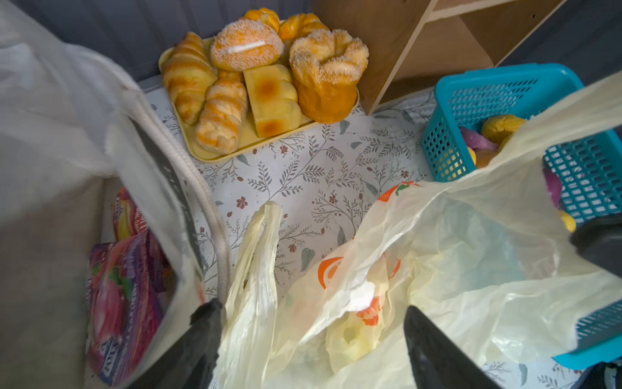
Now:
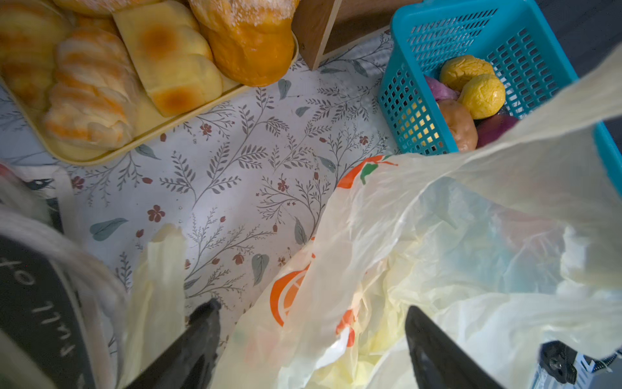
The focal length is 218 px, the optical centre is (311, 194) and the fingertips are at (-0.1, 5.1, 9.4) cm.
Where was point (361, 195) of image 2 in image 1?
[396, 203]
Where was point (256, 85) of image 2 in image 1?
[324, 122]
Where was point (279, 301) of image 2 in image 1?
[324, 274]
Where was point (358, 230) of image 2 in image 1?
[389, 224]
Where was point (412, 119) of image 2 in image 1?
[448, 161]
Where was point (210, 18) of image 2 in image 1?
[304, 77]
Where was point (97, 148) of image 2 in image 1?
[215, 153]
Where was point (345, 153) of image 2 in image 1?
[387, 182]
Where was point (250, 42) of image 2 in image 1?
[327, 94]
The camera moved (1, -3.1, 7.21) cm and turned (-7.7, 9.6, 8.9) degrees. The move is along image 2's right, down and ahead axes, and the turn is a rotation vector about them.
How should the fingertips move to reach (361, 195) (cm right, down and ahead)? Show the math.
Same point in image 1: (396, 203)
Lens distortion: small
With the camera's turn undone = (396, 203) rotated by (7.7, -9.6, -8.9) degrees = (355, 164)
Shift in y = 164 - 195 = -31 px
Pixels from centre = 164 - 194 = -30 px
Depth = (focal length * move down - pixels from centre * move ahead) / shift = (218 * (-3.1) - (-30) * 7.21) / (-31) = (-675.8 - (-216.3)) / (-31) = -459.5 / (-31) = 14.8 cm
Right of the camera = (x - centre x) * depth / focal length = (361 - 311) * 14.8 / 218 = 3.4 cm
Down from the camera = (y - centre y) * depth / focal length = (195 - 194) * 14.8 / 218 = 0.1 cm
Offset = (right, down, depth) - fingertips = (3.4, 0.1, 14.8) - (-0.1, 5.1, 9.4) = (3.5, -5.0, 5.4) cm
Between the fingers? no
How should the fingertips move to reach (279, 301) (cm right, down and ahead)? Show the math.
Same point in image 1: (324, 274)
Lens distortion: small
With the camera's turn undone = (324, 274) rotated by (7.7, -9.6, -8.9) degrees = (297, 242)
Shift in y = 242 - 301 = -59 px
Pixels from centre = 242 - 194 = 48 px
Depth = (focal length * move down - pixels from centre * move ahead) / shift = (218 * (-3.1) - 48 * 7.21) / (-59) = (-675.8 - 346.08) / (-59) = -1021.88 / (-59) = 17.3 cm
Right of the camera ≈ -2.5 cm
Down from the camera ≈ 7.9 cm
Offset = (right, down, depth) - fingertips = (-2.5, 7.9, 17.3) - (-0.1, 5.1, 9.4) = (-2.4, 2.8, 7.9) cm
Between the fingers? no
